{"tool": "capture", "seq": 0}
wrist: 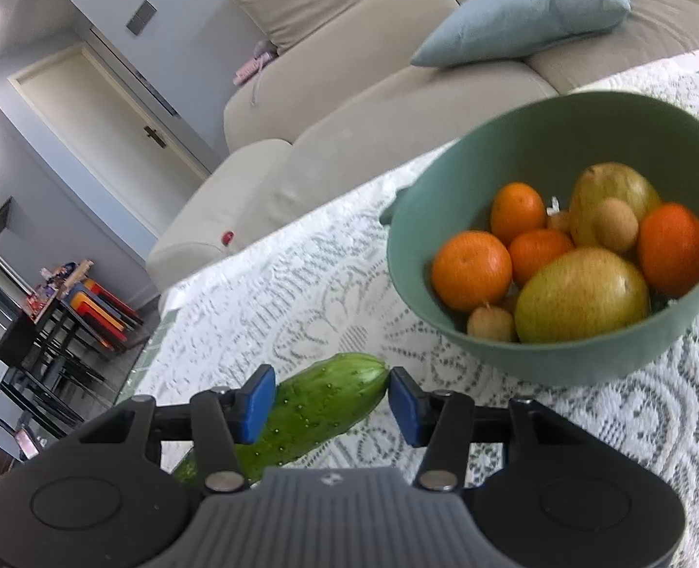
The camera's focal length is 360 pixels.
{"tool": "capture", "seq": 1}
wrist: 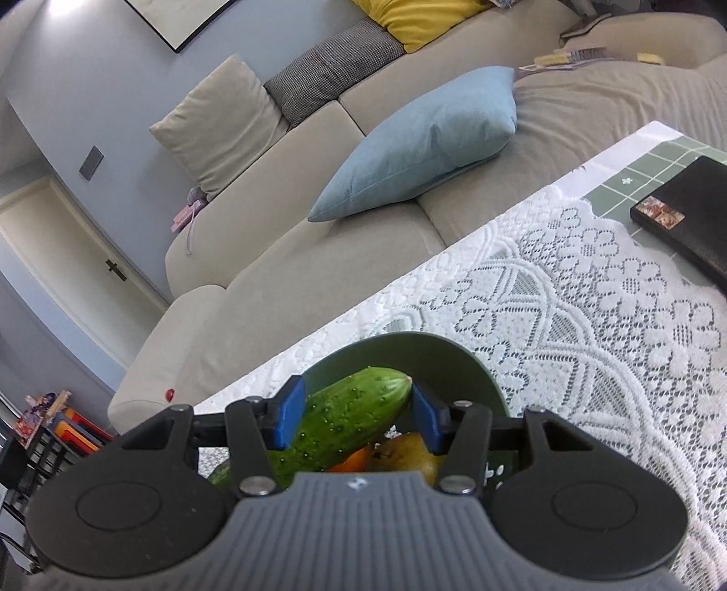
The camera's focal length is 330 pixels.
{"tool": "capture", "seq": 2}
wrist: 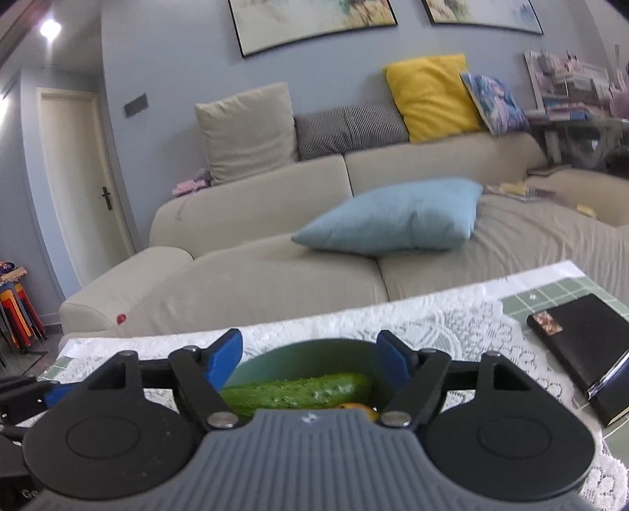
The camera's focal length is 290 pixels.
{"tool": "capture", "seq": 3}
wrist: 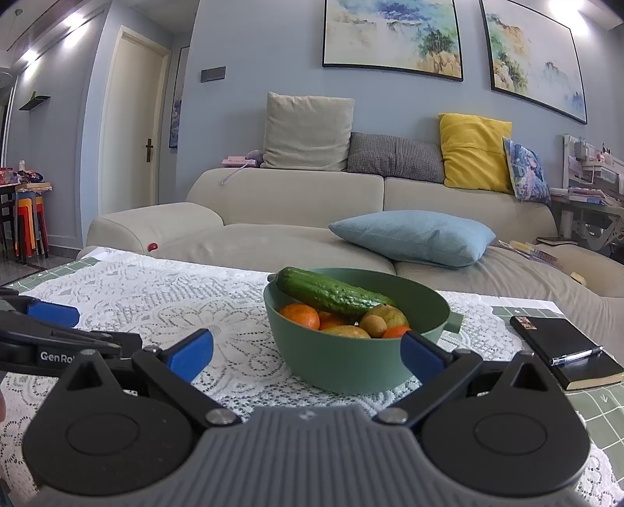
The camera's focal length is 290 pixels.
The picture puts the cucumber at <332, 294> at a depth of 13 inches.
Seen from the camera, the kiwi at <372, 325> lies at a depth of 11 inches.
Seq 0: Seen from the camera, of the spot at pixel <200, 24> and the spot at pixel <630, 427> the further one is the spot at pixel <200, 24>.
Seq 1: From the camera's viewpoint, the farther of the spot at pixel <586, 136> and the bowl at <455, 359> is the spot at pixel <586, 136>.
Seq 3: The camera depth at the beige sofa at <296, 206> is 53 inches.
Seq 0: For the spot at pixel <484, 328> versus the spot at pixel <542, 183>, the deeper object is the spot at pixel <542, 183>.
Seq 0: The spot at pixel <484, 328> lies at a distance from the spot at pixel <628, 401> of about 4 inches.
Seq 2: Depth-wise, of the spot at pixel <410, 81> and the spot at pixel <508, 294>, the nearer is the spot at pixel <508, 294>.
